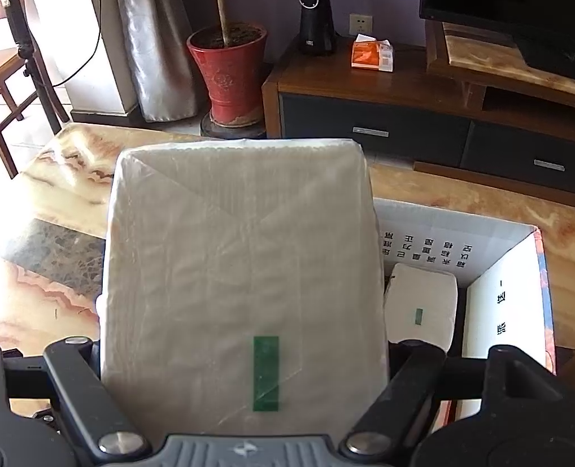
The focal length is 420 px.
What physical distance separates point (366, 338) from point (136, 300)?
0.052 metres

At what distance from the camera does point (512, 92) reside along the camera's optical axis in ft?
3.521

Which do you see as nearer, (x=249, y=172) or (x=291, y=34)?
(x=249, y=172)

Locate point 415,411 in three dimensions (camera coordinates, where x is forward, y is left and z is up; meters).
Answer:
(0.070, -0.024, -0.032)

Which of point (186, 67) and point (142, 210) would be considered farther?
point (186, 67)

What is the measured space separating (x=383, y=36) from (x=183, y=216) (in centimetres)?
155.3

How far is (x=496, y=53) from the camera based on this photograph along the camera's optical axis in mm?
1016

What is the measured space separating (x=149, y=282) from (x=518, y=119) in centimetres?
120.7

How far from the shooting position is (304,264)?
0.094 meters

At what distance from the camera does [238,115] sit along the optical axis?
4.376ft

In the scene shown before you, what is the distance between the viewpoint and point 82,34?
3.917 feet

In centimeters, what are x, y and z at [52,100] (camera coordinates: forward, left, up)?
(135.2, 87.4, 50.1)

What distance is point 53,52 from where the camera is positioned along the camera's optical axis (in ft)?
4.178

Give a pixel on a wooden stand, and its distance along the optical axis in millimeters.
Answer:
(443, 100), 1099 millimeters

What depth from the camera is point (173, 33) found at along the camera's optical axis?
1265 mm

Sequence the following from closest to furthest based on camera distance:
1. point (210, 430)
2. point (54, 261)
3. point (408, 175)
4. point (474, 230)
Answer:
point (210, 430) → point (474, 230) → point (54, 261) → point (408, 175)

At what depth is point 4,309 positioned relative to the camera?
1.778 feet

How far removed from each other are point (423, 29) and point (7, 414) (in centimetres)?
159.7
